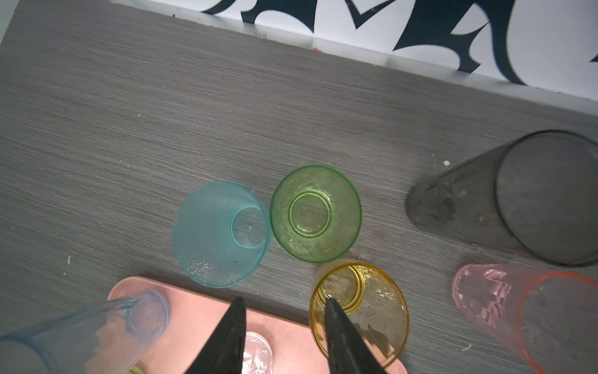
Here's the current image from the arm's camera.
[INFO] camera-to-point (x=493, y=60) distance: 273 mm
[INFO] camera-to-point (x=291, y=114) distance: 301 mm
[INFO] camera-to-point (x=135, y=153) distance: 306 mm
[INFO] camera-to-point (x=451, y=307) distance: 259 mm
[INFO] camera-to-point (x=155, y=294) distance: 267 mm
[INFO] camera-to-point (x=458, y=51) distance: 275 mm
